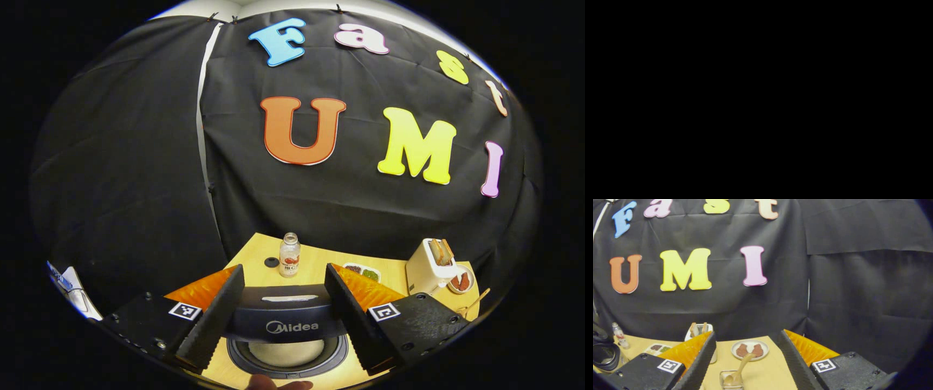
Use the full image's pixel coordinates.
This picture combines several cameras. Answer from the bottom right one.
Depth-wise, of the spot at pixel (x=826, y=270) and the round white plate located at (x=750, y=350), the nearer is the round white plate located at (x=750, y=350).
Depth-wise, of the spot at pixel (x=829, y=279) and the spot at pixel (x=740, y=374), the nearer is the spot at pixel (x=740, y=374).
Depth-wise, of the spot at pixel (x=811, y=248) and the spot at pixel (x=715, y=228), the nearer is the spot at pixel (x=715, y=228).
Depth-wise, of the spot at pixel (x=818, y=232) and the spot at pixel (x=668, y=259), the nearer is the spot at pixel (x=668, y=259).
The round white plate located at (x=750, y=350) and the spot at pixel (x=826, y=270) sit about 81.4 centimeters from each other.
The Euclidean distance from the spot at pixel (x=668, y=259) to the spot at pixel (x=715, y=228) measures 41.3 centimeters.
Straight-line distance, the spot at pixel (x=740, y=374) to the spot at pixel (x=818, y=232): 116.0 centimeters.
